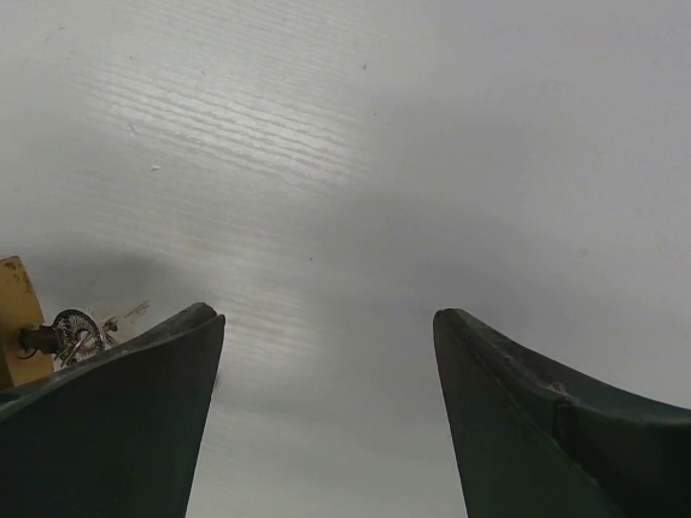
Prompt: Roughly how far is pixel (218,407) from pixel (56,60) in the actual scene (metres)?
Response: It comes to 0.196 m.

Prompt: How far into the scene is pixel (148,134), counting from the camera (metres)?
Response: About 0.234 m.

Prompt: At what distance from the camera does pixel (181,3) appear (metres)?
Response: 0.226 m.

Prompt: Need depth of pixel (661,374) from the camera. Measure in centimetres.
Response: Roughly 25.9 cm.

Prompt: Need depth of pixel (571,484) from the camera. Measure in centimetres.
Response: Looks like 6.6 cm.

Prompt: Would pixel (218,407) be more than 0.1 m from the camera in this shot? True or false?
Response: true

